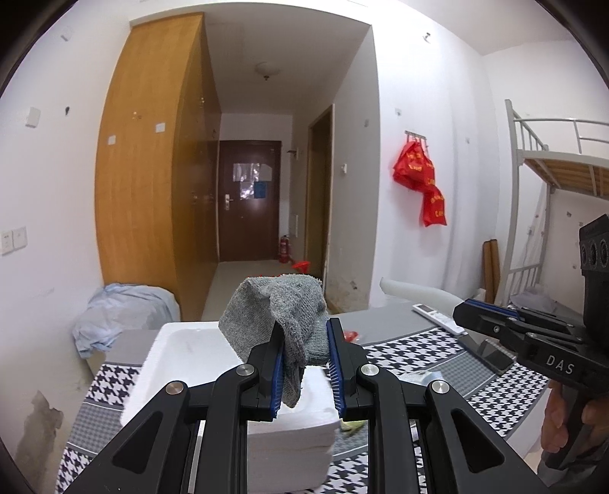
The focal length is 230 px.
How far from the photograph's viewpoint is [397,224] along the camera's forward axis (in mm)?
1488

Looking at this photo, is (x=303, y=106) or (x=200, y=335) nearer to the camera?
(x=200, y=335)

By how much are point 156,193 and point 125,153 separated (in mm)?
363

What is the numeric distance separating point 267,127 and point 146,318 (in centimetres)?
357.6

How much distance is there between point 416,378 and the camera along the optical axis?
357 millimetres

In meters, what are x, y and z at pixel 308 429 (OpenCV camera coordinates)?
(0.001, 0.120, 0.140)

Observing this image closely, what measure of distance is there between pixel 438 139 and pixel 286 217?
9.468 feet

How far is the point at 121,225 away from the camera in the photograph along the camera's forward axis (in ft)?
3.636

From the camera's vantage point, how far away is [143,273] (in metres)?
1.229

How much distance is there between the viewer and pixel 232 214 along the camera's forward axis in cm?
368.3

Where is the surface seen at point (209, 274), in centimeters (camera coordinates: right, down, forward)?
(-117.6, 11.8, 268.3)

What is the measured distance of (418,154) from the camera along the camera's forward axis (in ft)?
4.252

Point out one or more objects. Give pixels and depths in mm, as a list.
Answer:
- grey knitted cloth (282, 308): 95 mm

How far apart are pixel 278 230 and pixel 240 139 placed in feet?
5.631

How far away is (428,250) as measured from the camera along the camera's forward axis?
1.627 meters

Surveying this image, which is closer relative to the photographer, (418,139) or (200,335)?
(200,335)

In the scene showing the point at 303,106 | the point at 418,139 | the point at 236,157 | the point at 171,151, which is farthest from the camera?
the point at 236,157

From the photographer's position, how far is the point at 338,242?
2063mm
